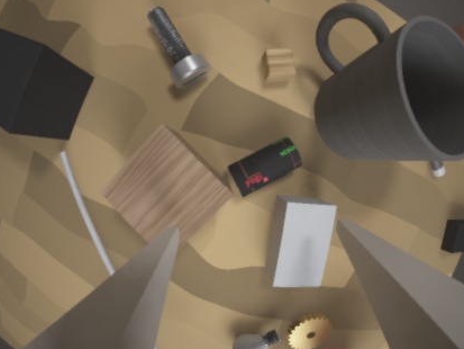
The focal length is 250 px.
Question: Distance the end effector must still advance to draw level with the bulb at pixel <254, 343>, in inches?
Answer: 0.5

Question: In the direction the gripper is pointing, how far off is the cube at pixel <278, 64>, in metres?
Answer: 0.079

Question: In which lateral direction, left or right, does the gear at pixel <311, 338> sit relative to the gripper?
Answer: right

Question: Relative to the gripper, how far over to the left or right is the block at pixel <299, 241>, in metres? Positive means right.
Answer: +0.032

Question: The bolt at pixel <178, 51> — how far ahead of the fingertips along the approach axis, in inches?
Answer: 3.0

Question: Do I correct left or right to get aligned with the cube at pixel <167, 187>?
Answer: left

